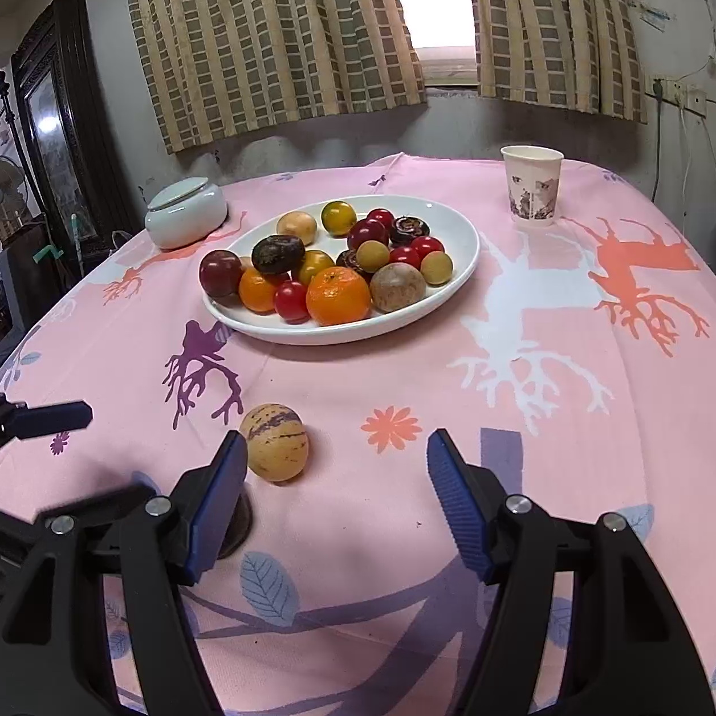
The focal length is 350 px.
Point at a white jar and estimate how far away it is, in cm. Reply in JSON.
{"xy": [190, 207], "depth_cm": 45.9}
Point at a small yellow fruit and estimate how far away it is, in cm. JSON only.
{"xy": [275, 436], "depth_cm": 16.5}
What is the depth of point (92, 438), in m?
0.234
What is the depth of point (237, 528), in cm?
16.2
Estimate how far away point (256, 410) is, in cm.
17.8
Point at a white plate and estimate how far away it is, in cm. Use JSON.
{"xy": [450, 226], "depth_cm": 31.9}
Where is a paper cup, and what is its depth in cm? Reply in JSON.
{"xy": [532, 169], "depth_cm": 28.4}
